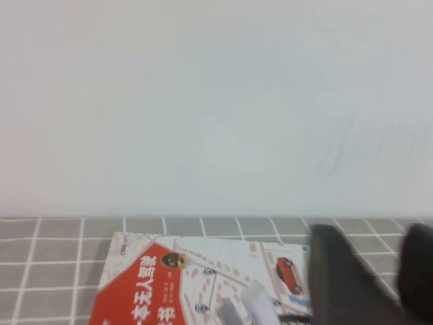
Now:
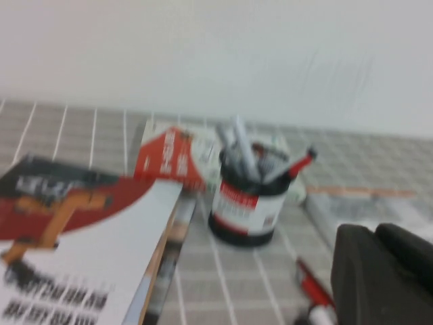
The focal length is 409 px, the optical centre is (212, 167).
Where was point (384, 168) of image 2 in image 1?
out of view
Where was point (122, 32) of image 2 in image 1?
[72, 110]
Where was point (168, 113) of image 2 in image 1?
[149, 214]
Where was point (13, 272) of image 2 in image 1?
out of view
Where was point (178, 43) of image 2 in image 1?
[157, 119]
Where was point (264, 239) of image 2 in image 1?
out of view
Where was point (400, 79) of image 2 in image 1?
out of view
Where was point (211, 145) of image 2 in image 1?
[213, 276]
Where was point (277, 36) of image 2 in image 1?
[298, 99]
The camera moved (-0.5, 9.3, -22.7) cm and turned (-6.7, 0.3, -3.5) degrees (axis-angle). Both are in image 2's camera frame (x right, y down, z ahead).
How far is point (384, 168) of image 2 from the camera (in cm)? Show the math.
In image 1: out of view, so can't triangulate
Depth by eye ≈ 70.9 cm
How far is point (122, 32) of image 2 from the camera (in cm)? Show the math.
In image 1: (72, 110)
Lens distortion: small
With the camera's turn undone = (72, 110) rotated by (6.7, -0.3, 3.5) degrees = (71, 51)
Disparity in x = 71 - 122 = -51 px
Pixels from centre = 71 - 212 = -141 px
Depth = (focal length · move right - pixels from centre · move ahead) / disparity = (409 · (-0.5) - (-141) · (-22.7)) / (-51) = (-204.5 - 3200.7) / (-51) = -3405.2 / (-51) = 66.8 cm
